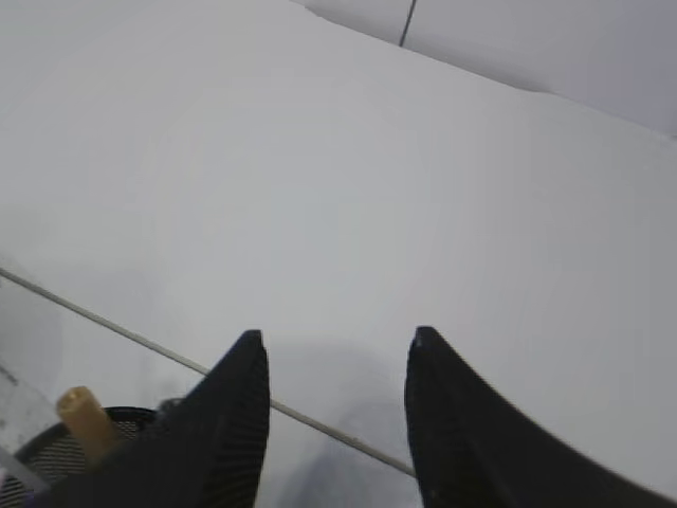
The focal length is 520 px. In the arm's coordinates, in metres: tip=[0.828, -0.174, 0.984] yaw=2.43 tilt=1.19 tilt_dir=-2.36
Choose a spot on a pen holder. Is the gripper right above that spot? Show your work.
Pen holder: pixel (53, 450)
Where the gripper would land: below the image
Gap right in the image ≈ -0.082 m
Gap up in the image ≈ 0.011 m
Image right, in the arm's axes = (cos(yaw), sin(yaw)) = (cos(2.43), sin(2.43)) = (-0.757, 0.653)
Image up, in the arm's axes = (-sin(yaw), cos(yaw)) = (-0.653, -0.757)
Move = gap right × image right + gap up × image up = -0.082 × (-0.757, 0.653) + 0.011 × (-0.653, -0.757) = (0.055, -0.062) m
Target = tip + move = (0.828, -0.174) + (0.055, -0.062) = (0.883, -0.236) m
Length of the move = √(0.055² + (-0.062)²) = 0.083 m
Lined up (within 0.02 m)? 0.083 ≥ 0.02, so no
